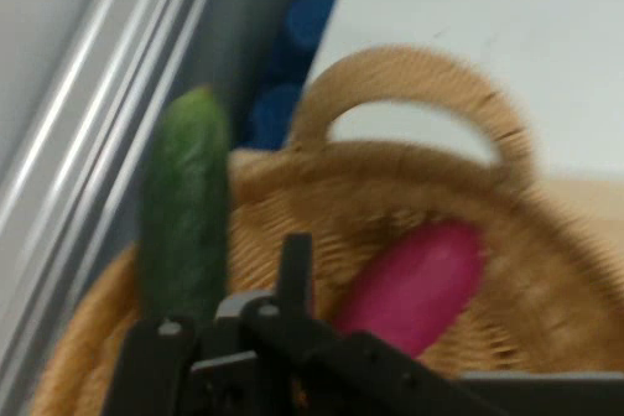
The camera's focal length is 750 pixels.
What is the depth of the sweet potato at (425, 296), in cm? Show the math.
Actual size ≈ 4.3 cm
Edges: (383, 254), (453, 324)
Size in pixels = √((453 - 383)² + (324 - 254)²) = 99 px
Distance = focal length · actual size / size in pixels = 750 · 4.3 / 99 = 32.6 cm
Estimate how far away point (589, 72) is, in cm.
42.8
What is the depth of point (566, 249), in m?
0.313
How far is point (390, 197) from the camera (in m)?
0.359
